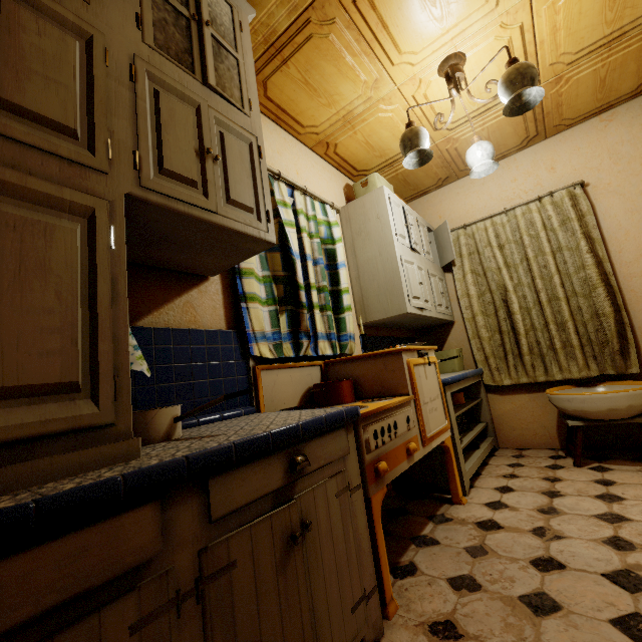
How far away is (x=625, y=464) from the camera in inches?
93.7

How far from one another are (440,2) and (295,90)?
0.98 meters

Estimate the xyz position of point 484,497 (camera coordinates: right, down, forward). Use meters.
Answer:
(1.11, 1.20, 2.18)

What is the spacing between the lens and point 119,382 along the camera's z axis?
0.81 m

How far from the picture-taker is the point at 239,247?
1.38 metres

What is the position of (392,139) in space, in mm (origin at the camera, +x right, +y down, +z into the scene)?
(640, -1616, 2865)

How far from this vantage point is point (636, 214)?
274 centimetres

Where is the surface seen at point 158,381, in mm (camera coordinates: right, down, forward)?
(-682, 255, 1351)

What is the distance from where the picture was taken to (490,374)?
10.7ft

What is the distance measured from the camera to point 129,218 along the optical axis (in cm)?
105

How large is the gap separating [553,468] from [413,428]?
1578mm

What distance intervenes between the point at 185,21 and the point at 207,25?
92 mm

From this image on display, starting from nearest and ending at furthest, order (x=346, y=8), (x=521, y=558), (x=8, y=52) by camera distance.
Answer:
(x=8, y=52) → (x=521, y=558) → (x=346, y=8)

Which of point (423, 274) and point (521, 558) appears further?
point (423, 274)

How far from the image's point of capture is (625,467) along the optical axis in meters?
2.32

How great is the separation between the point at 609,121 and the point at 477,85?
4.84ft

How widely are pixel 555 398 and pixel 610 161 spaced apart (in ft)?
7.16

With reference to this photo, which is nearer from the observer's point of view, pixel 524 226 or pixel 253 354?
pixel 253 354

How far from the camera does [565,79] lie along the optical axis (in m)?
2.48

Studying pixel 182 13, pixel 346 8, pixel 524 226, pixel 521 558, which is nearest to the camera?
pixel 182 13

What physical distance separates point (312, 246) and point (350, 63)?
120cm

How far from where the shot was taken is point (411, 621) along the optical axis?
3.98ft
